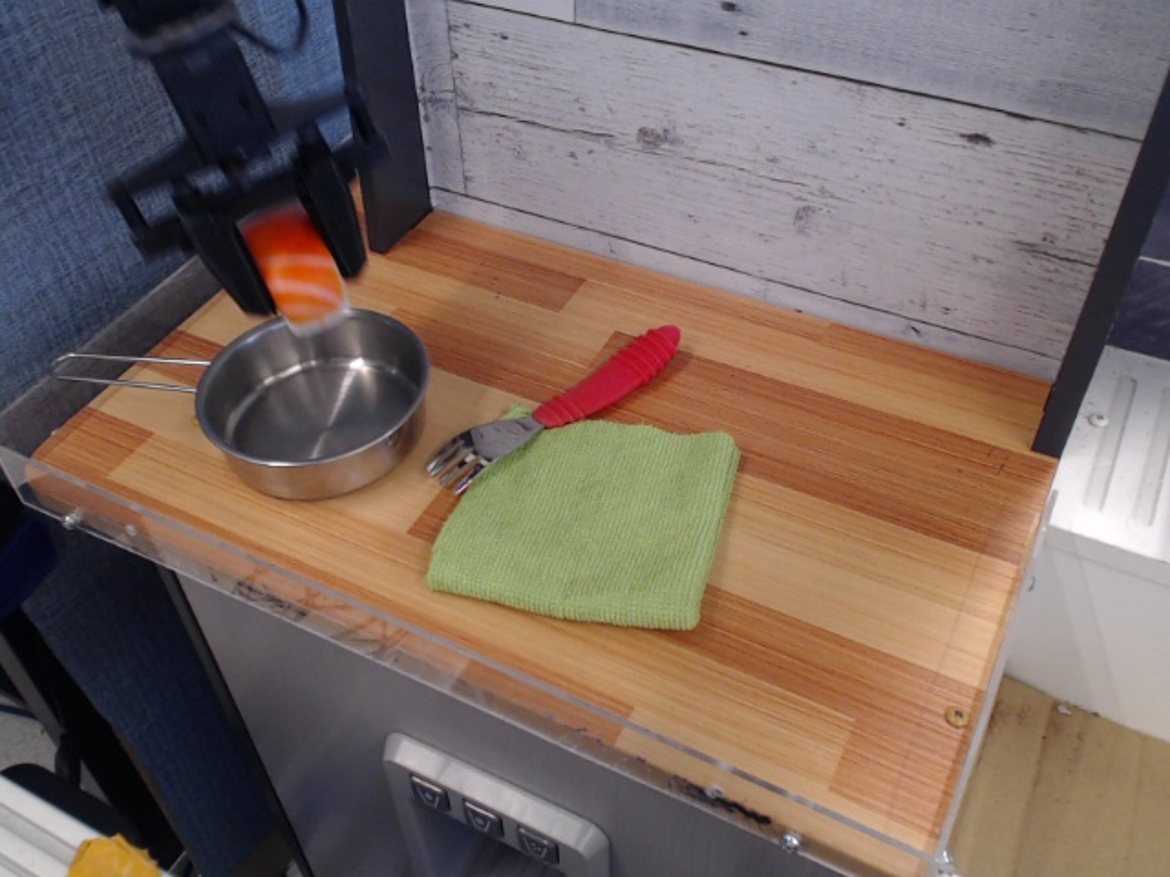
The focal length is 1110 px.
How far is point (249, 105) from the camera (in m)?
0.392
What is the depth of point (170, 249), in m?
0.413
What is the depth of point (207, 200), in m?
0.417
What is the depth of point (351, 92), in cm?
41.3
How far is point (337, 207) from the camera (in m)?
0.420
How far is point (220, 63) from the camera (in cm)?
38.1
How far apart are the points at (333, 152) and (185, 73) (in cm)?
5.8
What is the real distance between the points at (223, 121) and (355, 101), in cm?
4.8
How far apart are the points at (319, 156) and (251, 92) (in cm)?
3.4
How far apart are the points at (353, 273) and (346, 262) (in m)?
0.006
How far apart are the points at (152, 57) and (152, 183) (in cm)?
4.6
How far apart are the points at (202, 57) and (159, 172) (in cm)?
4.7
